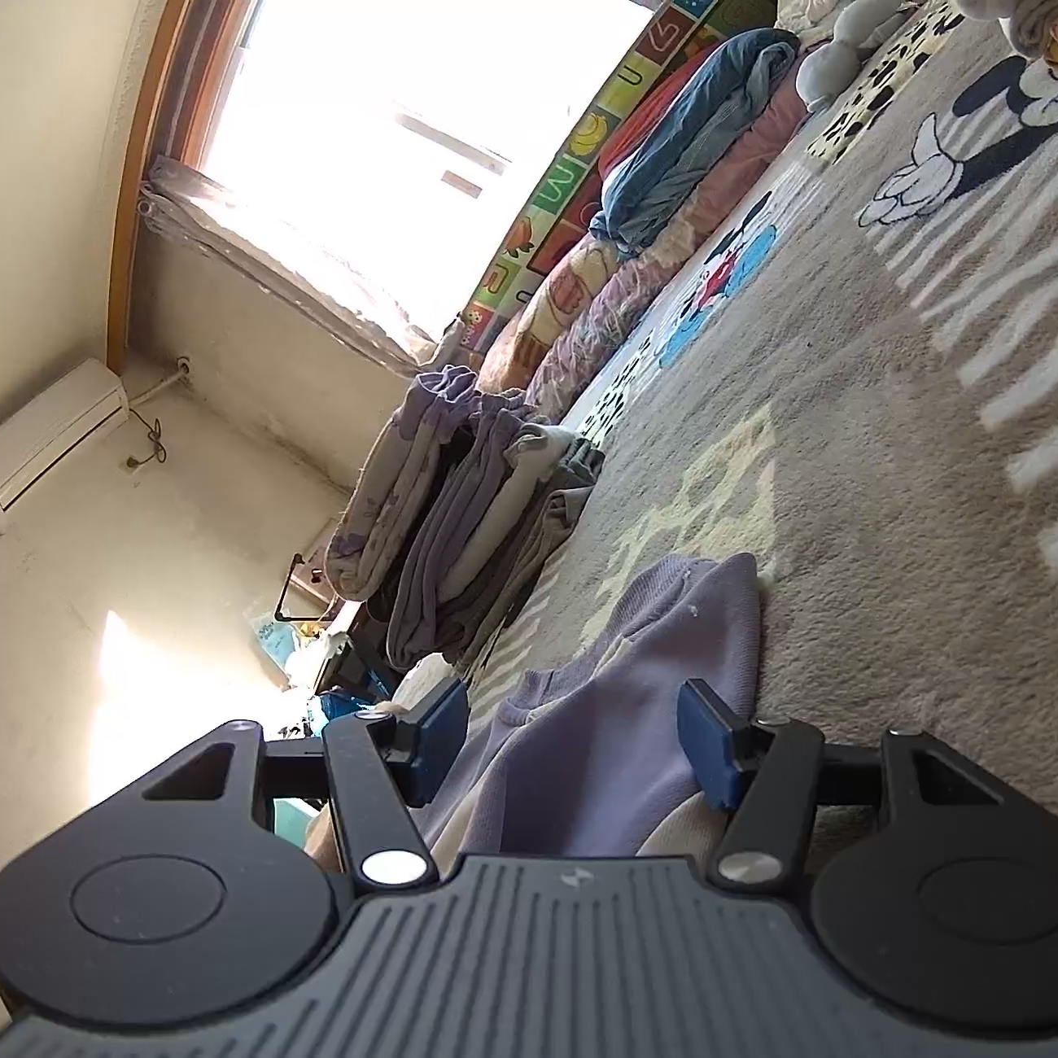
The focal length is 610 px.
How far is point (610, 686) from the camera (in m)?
0.173
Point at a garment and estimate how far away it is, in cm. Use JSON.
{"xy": [536, 449], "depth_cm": 51.7}
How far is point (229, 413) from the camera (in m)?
2.343
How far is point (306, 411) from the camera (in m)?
2.241
